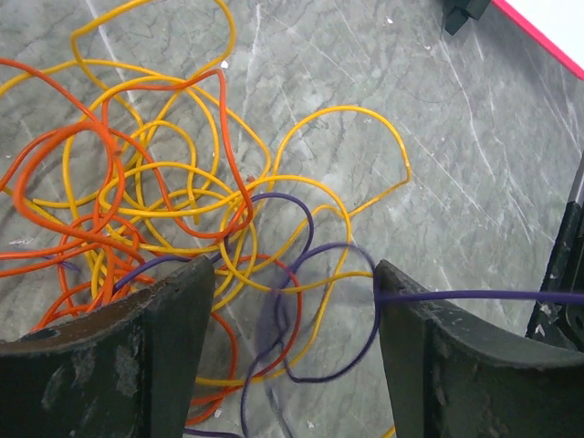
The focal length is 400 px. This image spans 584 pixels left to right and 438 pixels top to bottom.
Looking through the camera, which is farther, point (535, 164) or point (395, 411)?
point (535, 164)

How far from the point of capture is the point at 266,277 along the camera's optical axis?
0.178 m

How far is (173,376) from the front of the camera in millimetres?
108

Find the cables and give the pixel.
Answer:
(132, 210)

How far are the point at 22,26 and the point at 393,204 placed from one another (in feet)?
0.620

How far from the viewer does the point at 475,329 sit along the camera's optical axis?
82 millimetres

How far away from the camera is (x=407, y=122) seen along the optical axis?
24.7 cm

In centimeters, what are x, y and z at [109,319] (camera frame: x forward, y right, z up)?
(8.9, -4.1, -2.3)

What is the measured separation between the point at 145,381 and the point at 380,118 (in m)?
0.196

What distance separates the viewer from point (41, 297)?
137 millimetres

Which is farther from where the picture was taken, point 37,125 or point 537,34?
point 537,34

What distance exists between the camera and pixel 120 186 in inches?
5.21

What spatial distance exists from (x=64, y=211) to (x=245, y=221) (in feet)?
0.225

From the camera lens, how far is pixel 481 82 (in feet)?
0.983

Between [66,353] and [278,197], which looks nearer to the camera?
[66,353]

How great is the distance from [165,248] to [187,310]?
0.045 m

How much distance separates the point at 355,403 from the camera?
0.185 meters

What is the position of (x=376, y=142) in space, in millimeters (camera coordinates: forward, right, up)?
(230, 50, 45)
